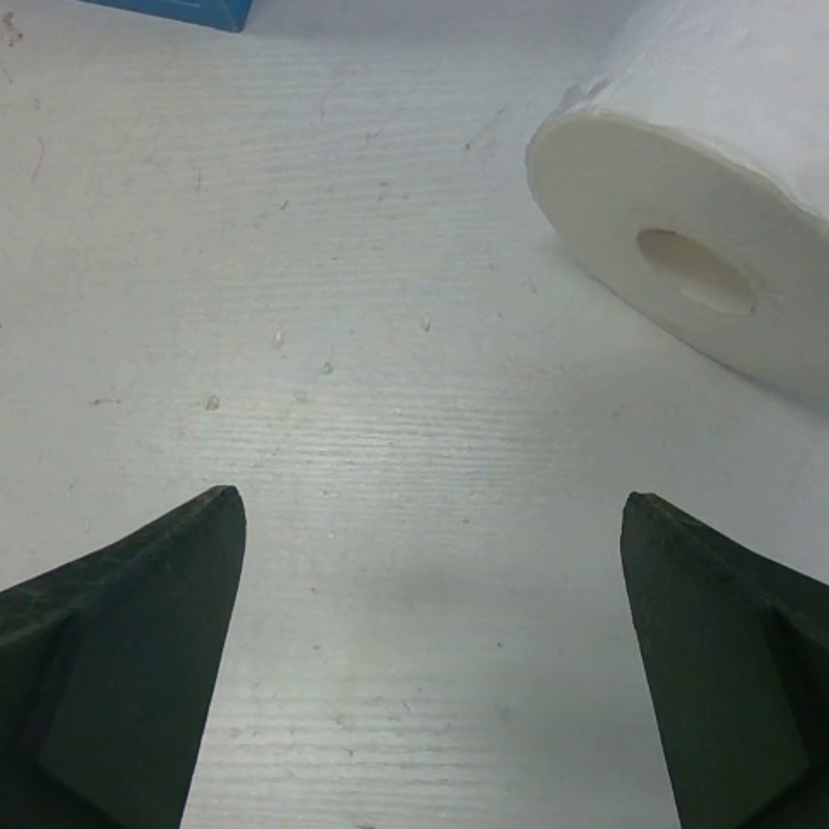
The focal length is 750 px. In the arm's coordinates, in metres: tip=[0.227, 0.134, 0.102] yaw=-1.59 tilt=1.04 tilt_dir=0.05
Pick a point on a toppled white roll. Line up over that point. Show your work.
Toppled white roll: pixel (788, 163)
Spot straight below the gripper: (472, 519)
Error right in the image ≈ 0.072 m
Error up in the image ≈ 0.066 m
Image right, in the arm's axes = (cos(yaw), sin(yaw)) = (cos(-1.59), sin(-1.59)) = (-0.019, -1.000)
Image up, in the arm's axes = (-sin(yaw), cos(yaw)) = (1.000, -0.019)
Move = error right × image right + error up × image up = 0.072 × (-0.019, -1.000) + 0.066 × (1.000, -0.019) = (0.065, -0.073) m
New position = tip + move = (0.227, 0.134) + (0.065, -0.073) = (0.292, 0.061) m
Distance to move = √(0.065² + (-0.073)²) = 0.098 m
Lined up to begin with (within 0.02 m)? 0.098 ≥ 0.02, so no
